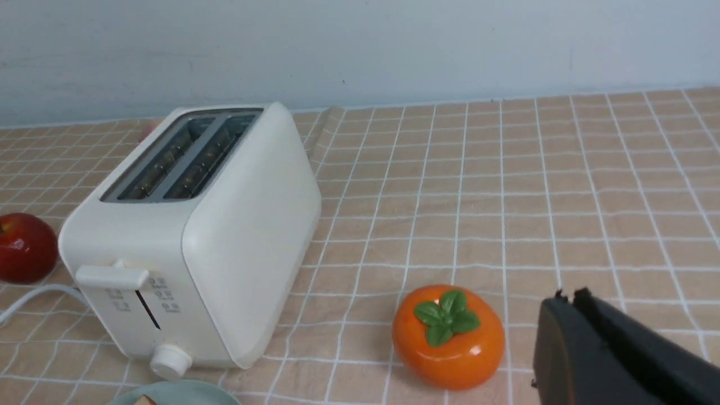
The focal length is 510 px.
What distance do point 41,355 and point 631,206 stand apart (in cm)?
62.5

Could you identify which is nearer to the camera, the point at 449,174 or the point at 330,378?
the point at 330,378

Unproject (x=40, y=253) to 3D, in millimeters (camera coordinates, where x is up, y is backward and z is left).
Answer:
(-49, -596, 385)

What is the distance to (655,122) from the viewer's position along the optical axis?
65.1cm

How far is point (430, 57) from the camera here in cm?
76.6

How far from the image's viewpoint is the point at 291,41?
0.799 metres

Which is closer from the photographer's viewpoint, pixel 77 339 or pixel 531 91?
pixel 77 339

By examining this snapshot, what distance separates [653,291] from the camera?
444mm

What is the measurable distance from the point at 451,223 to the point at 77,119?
0.842 m

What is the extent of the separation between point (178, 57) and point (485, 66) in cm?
51.2

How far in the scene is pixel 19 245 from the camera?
57.9cm

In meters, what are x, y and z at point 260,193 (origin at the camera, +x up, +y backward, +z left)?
(0.016, -0.435, 0.094)

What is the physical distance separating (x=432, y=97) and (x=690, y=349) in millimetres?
526

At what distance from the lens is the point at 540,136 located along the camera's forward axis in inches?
26.43

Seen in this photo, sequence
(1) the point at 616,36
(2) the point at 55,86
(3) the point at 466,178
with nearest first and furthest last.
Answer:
(3) the point at 466,178, (1) the point at 616,36, (2) the point at 55,86

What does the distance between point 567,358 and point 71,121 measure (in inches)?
45.09

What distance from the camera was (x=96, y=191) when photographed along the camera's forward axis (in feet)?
1.363

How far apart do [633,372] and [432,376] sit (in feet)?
1.024

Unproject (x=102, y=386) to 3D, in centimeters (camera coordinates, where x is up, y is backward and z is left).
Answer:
(-16.1, -47.3, 24.7)

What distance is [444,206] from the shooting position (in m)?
0.593

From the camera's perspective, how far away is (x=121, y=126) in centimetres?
95.8

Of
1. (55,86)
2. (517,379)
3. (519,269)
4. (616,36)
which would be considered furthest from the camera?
(55,86)

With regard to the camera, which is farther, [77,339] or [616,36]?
[616,36]
